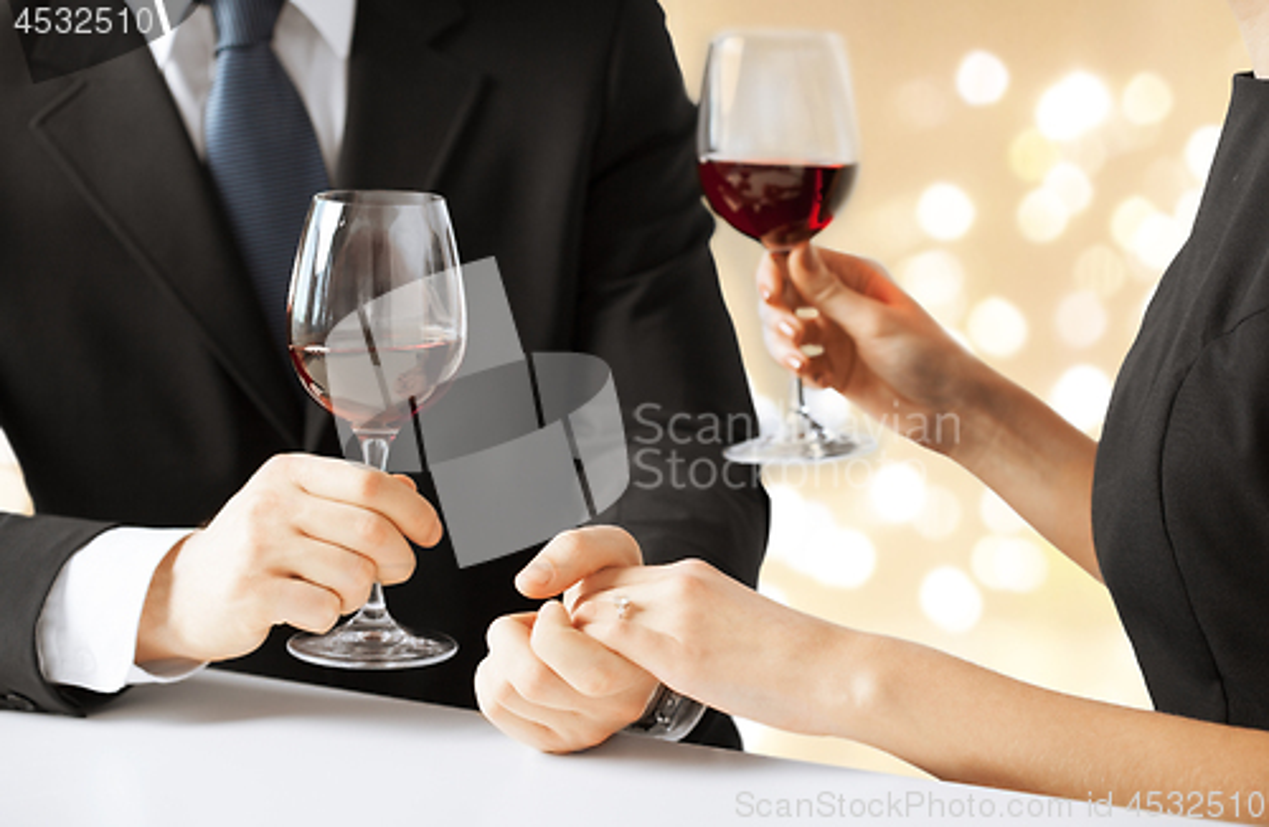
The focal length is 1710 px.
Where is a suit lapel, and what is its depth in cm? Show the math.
Pixel: (168, 216)
Endpoints: (82, 74), (295, 445)
Size in the image = sqrt((295 - 82)^2 + (445 - 74)^2) = 428 px
Actual size ≈ 25.0 cm
Depth = focal length * actual size / size in the image = 1710 * 25.0 / 428 = 99.9 cm
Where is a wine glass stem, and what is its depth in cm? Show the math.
Pixel: (376, 592)
Endpoints: (374, 435), (374, 622)
Size in the image = 622 - 435 = 187 px
Actual size ≈ 8.6 cm
Depth = focal length * actual size / size in the image = 1710 * 8.6 / 187 = 78.6 cm
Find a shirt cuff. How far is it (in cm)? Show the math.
Pixel: (105, 612)
Endpoints: (79, 686), (135, 528)
Size in the image = sqrt((135 - 79)^2 + (686 - 528)^2) = 168 px
Actual size ≈ 7.6 cm
Depth = focal length * actual size / size in the image = 1710 * 7.6 / 168 = 77.4 cm
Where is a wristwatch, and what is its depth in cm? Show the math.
Pixel: (668, 716)
Endpoints: (625, 729), (704, 706)
Size in the image = sqrt((704 - 625)^2 + (729 - 706)^2) = 82 px
Actual size ≈ 3.7 cm
Depth = focal length * actual size / size in the image = 1710 * 3.7 / 82 = 77.2 cm
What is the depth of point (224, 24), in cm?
100.4
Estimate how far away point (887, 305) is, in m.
1.05
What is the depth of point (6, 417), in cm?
103.6
